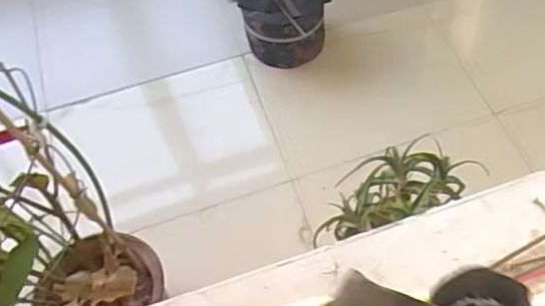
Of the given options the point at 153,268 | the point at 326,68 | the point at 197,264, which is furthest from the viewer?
the point at 326,68

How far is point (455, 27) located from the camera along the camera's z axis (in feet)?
6.048

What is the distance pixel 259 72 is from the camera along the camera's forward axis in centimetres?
174.2

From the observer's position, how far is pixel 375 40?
6.223 ft

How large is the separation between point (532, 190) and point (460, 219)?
2.89 inches

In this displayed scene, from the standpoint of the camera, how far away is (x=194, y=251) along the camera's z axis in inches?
55.92

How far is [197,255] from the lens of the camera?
1.411 meters

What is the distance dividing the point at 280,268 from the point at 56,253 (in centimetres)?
76.0

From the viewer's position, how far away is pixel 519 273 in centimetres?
49.8

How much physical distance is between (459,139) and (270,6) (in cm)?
63.1

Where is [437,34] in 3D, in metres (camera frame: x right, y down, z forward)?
(0.522, -0.376, 1.866)

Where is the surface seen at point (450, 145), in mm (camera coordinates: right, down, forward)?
(484, -20, 1591)

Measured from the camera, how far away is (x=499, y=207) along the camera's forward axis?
0.540 m

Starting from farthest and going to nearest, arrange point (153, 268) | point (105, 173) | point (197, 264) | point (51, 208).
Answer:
point (105, 173) > point (197, 264) > point (153, 268) > point (51, 208)

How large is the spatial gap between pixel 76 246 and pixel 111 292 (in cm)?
15.3

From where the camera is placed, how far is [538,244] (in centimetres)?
51.5

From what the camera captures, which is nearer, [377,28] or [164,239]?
[164,239]

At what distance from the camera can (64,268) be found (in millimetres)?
1203

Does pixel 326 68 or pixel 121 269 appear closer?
pixel 121 269

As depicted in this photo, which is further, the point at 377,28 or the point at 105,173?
the point at 105,173

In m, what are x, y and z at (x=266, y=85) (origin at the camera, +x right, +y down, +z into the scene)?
(-0.016, -0.194, 1.738)

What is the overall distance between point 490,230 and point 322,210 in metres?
0.943

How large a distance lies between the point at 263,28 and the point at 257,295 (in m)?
1.239
